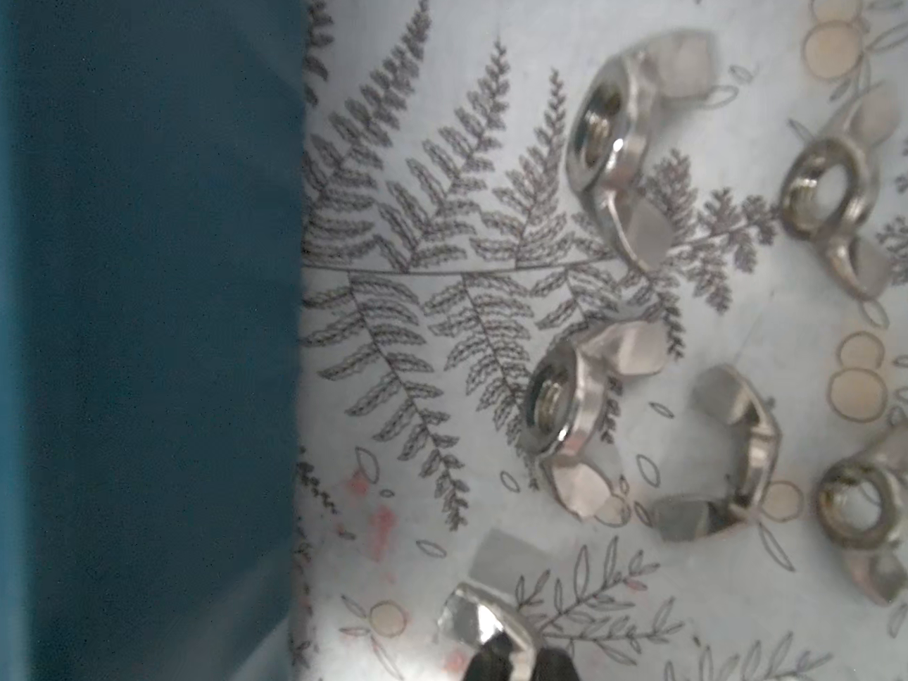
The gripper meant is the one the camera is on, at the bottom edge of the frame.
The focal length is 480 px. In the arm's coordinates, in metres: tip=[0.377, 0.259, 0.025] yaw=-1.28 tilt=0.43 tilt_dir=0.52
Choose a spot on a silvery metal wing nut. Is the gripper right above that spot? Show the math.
Silvery metal wing nut: at (635, 225)
Spot straight below the gripper: (522, 679)
Offset right in the picture ≈ 0.020 m
Offset up in the picture ≈ 0.082 m
Picture right, in the arm's axes = (cos(yaw), sin(yaw)) = (cos(-1.28), sin(-1.28)) = (0.287, -0.958)
Picture up, in the arm's axes = (-sin(yaw), cos(yaw)) = (0.958, 0.287)
Move = offset right · picture right + offset up · picture up = 0.020 · (0.287, -0.958) + 0.082 · (0.958, 0.287) = (0.084, 0.004) m
Goal = tip + move = (0.377, 0.259) + (0.084, 0.004) = (0.461, 0.263) m
Distance to move = √(0.084² + 0.004²) = 0.084 m
Lined up (within 0.02 m)? 0.084 ≥ 0.02, so no
